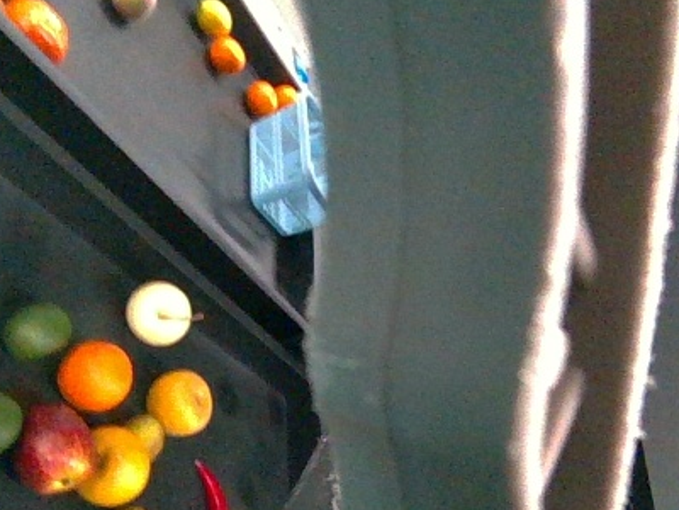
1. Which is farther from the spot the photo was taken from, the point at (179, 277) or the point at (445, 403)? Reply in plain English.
Farther: the point at (179, 277)
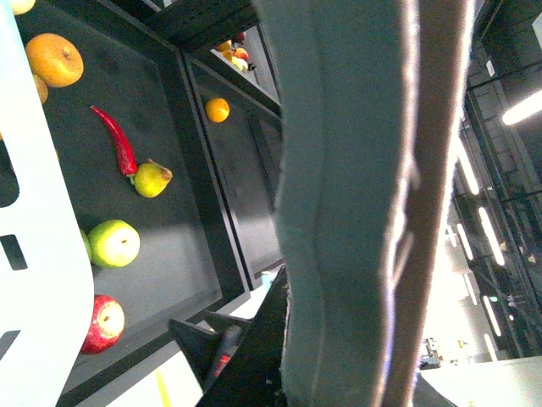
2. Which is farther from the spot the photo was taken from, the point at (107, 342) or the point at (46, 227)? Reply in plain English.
Farther: the point at (107, 342)
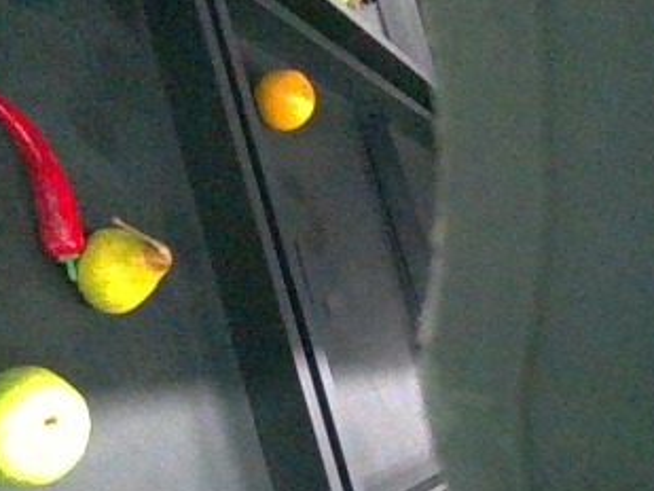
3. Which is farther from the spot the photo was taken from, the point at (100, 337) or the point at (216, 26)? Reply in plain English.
Farther: the point at (216, 26)
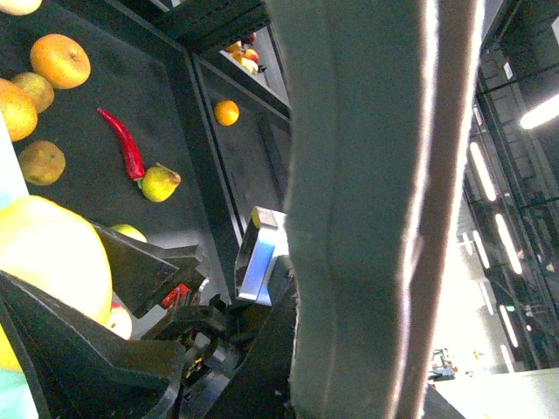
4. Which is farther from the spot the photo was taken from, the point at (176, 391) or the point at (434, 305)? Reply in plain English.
Farther: the point at (176, 391)
